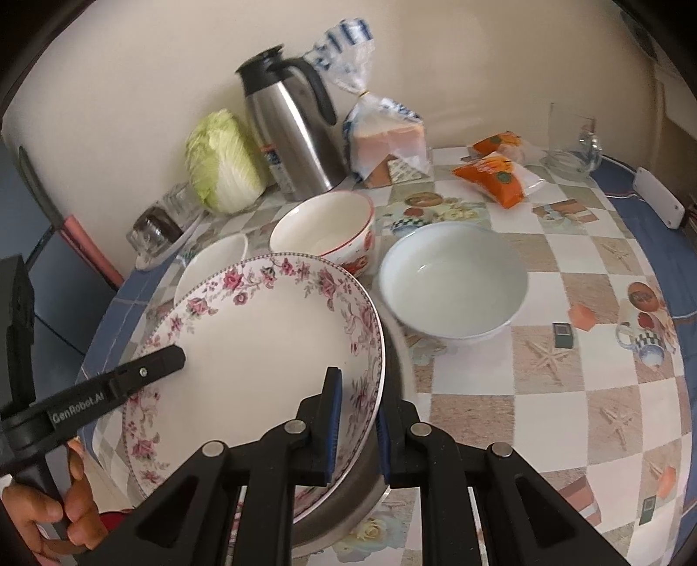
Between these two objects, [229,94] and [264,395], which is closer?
[264,395]

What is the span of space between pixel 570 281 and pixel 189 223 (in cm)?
73.3

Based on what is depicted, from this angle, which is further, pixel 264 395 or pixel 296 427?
pixel 264 395

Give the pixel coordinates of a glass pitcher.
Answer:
(571, 139)

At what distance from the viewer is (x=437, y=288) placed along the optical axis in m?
0.219

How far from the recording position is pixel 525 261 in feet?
0.767

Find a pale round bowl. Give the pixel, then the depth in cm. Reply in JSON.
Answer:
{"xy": [453, 279], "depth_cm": 22.0}

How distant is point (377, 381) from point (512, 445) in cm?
13.5

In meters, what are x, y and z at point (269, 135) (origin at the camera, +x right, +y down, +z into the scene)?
(-0.134, -0.273, 0.348)

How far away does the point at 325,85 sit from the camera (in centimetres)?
28.1

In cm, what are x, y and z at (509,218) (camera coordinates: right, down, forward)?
(18.9, -10.8, 27.4)

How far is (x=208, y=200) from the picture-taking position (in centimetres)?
43.0

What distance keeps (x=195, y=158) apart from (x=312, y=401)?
1.576 feet

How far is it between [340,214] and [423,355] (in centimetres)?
18.4

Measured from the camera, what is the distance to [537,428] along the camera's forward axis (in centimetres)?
14.9

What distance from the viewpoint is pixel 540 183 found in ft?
0.858

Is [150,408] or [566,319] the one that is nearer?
[150,408]

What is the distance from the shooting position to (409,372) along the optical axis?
15.1cm

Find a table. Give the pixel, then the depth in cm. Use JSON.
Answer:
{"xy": [566, 392], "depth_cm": 15.3}

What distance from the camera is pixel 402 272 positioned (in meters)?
0.218
